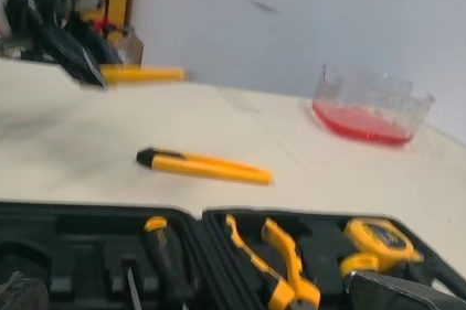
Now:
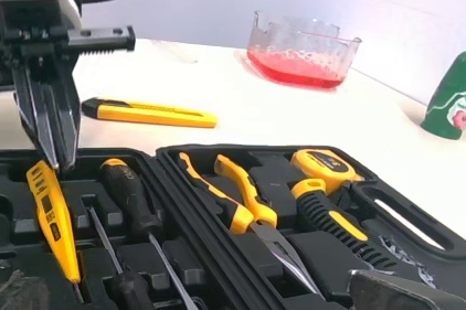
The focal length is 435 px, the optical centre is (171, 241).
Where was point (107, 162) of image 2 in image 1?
[151, 222]
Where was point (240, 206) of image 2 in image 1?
[281, 282]
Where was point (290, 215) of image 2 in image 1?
[335, 296]
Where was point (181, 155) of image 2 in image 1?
[228, 218]
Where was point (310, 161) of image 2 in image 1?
[365, 235]
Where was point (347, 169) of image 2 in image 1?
[405, 246]
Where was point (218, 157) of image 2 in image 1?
[266, 222]
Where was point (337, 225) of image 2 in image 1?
out of view
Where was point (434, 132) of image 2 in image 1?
out of view
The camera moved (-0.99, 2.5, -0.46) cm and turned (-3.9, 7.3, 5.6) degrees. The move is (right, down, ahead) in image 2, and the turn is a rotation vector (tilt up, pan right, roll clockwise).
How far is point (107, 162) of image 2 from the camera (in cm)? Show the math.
Match in image 1: (151, 222)
Lens distortion: small
Corrected for the turn = (151, 222) rotated by (3.9, -7.3, -5.6) degrees = (91, 197)
Disparity in y = 197 - 162 = 35 px
Pixels from centre = 197 - 241 = -44 px
Depth = (focal length · move down - pixels from centre · move ahead) / disparity = (435 · 2.5 - (-44) · (-0.46)) / 35 = (1087.5 - 20.24) / 35 = 1067.26 / 35 = 30.5 cm
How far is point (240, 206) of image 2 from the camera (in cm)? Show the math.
Match in image 1: (281, 282)
Lens distortion: small
Corrected for the turn = (281, 282) rotated by (3.9, -7.3, -5.6) degrees = (225, 244)
Disparity in y = 244 - 206 = 38 px
Pixels from centre = 244 - 241 = 3 px
Depth = (focal length · move down - pixels from centre · move ahead) / disparity = (435 · 2.5 - 3 · (-0.46)) / 38 = (1087.5 - (-1.38)) / 38 = 1088.88 / 38 = 28.7 cm
